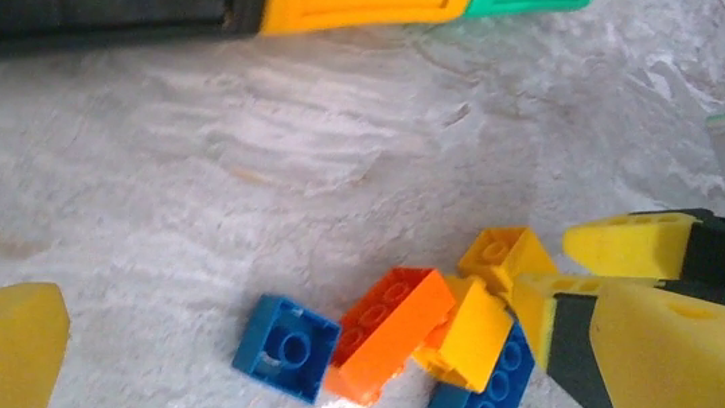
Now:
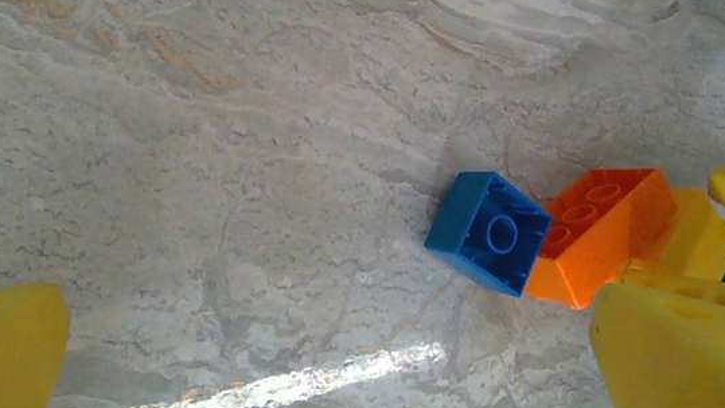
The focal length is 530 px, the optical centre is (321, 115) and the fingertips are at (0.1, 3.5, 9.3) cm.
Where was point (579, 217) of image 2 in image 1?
[372, 319]
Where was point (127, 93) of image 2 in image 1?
out of view
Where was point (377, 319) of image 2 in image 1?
out of view
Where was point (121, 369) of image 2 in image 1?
out of view
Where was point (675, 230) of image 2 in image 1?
[454, 319]
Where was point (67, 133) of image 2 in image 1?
out of view
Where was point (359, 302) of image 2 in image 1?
out of view
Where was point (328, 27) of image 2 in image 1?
[132, 181]
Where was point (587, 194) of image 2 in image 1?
[385, 293]
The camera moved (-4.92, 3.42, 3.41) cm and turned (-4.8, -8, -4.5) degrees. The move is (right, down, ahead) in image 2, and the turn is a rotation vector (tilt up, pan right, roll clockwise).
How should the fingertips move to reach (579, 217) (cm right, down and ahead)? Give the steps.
Match in image 1: (372, 319)
Lens distortion: small
Corrected for the turn = (372, 319) rotated by (4.8, 8, 4.5) degrees = (431, 279)
Shift in x = 431 - 579 = -148 px
Pixels from centre = 431 - 321 = 110 px
Depth = (focal length * move right - pixels from centre * move ahead) / shift = (530 * (-4.92) - 110 * 3.41) / (-148) = (-2607.6 - 375.1) / (-148) = -2982.7 / (-148) = 20.2 cm
Right of the camera = (x - centre x) * depth / focal length = (579 - 321) * 20.2 / 530 = 9.8 cm
Down from the camera = (y - centre y) * depth / focal length = (217 - 115) * 20.2 / 530 = 3.9 cm
Offset = (right, down, depth) - fingertips = (9.8, 3.9, 20.2) - (0.1, 3.5, 9.3) = (9.7, 0.4, 10.9) cm
Between the fingers? no
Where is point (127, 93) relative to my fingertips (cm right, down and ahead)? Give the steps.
Match in image 1: out of view, so can't triangulate
Depth: about 15.8 cm
Right of the camera = (x - centre x) * depth / focal length = (127 - 321) * 15.8 / 530 = -5.8 cm
Down from the camera = (y - centre y) * depth / focal length = (93 - 115) * 15.8 / 530 = -0.7 cm
Offset = (right, down, depth) - fingertips = (-5.8, -0.7, 15.8) - (0.1, 3.5, 9.3) = (-5.9, -4.2, 6.5) cm
Between the fingers? no
